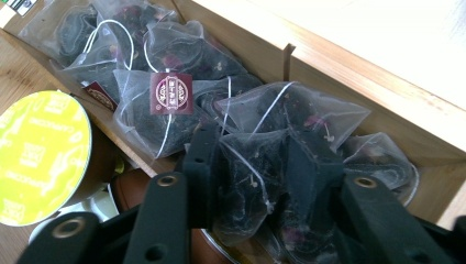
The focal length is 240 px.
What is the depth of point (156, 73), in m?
0.116
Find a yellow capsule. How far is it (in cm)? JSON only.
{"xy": [39, 154], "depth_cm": 9.2}
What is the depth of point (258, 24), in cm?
9.7
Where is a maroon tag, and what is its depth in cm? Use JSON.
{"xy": [172, 92], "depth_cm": 11.3}
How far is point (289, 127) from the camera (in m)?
0.090
